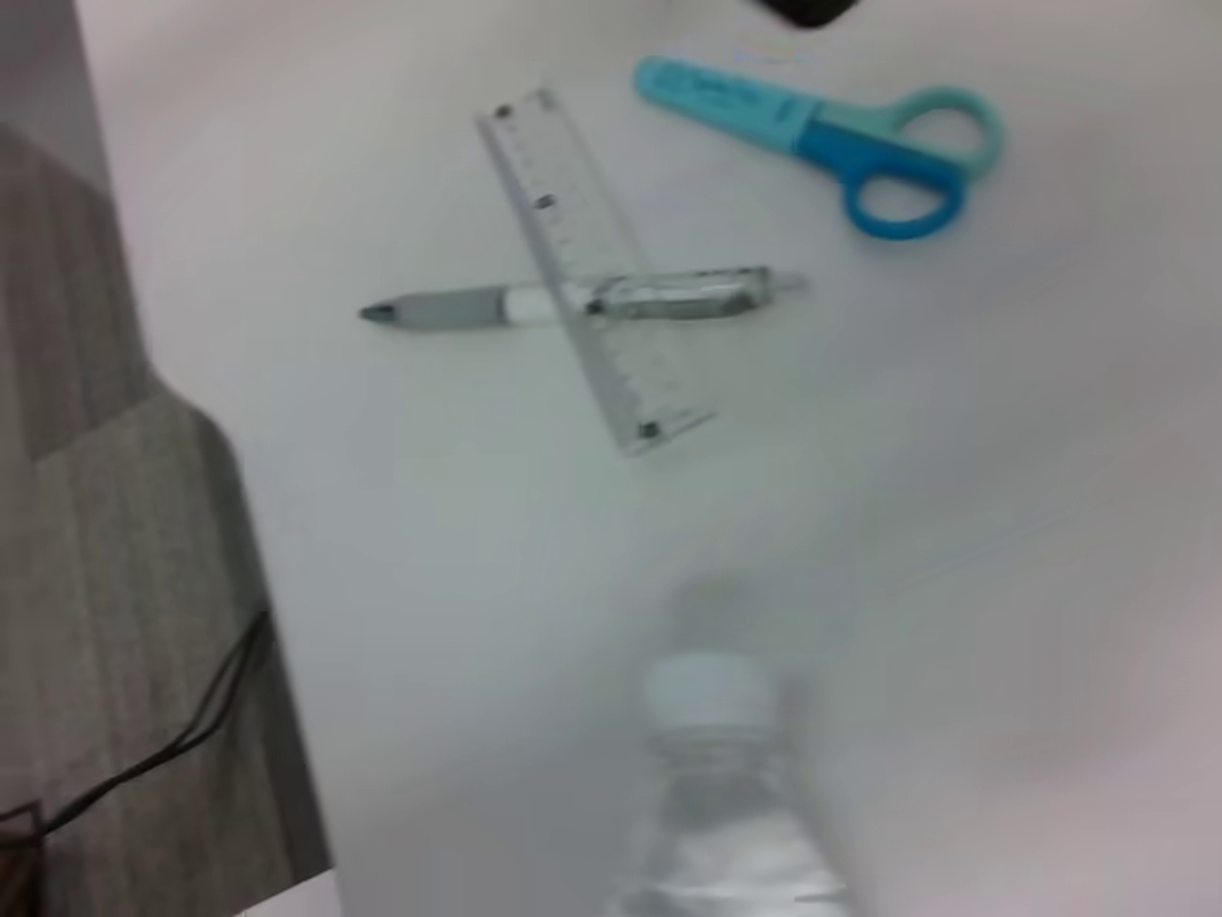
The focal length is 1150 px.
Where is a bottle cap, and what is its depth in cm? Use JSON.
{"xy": [694, 688], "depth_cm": 30.0}
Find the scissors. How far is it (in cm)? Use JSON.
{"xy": [854, 142], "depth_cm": 34.3}
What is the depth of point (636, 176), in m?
0.375
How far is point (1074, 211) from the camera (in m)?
0.319
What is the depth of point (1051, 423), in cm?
29.9
